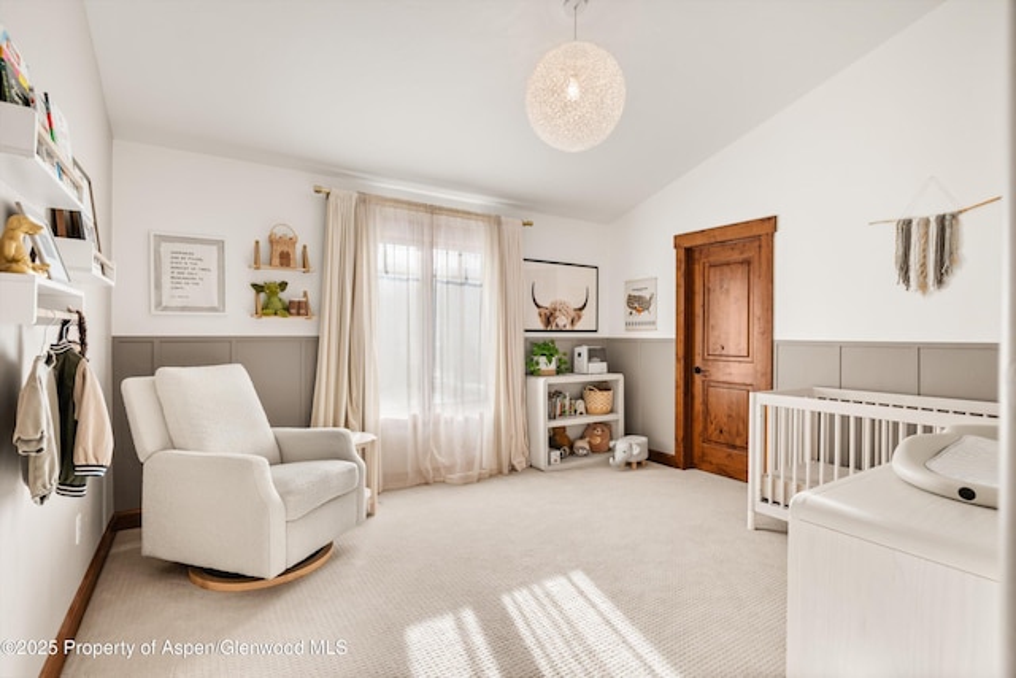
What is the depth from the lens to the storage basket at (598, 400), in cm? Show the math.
Edge pixels: (582, 398), (613, 398)
True size across the view ≈ 28.4 cm
Size in pixels = 613 - 582 = 31 px
Focal length ≈ 520 px
Depth = focal length * true size / size in pixels = 520 * 28.4 / 31 = 476.4 cm
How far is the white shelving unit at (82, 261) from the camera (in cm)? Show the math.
Edge pixels: (55, 238), (115, 284)
True size across the view ≈ 24.6 cm
Size in pixels = sqrt((115 - 55)^2 + (284 - 238)^2) = 76 px
Depth = focal length * true size / size in pixels = 520 * 24.6 / 76 = 168.3 cm
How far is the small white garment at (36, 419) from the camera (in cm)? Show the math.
Edge pixels: (37, 355), (40, 505)
True size across the view ≈ 39.6 cm
Size in pixels = sqrt((40 - 37)^2 + (505 - 355)^2) = 150 px
Depth = focal length * true size / size in pixels = 520 * 39.6 / 150 = 137.3 cm
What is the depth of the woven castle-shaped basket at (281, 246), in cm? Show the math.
Edge pixels: (283, 223), (283, 269)
True size across the view ≈ 30.1 cm
Size in pixels = 269 - 223 = 46 px
Depth = focal length * true size / size in pixels = 520 * 30.1 / 46 = 340.3 cm
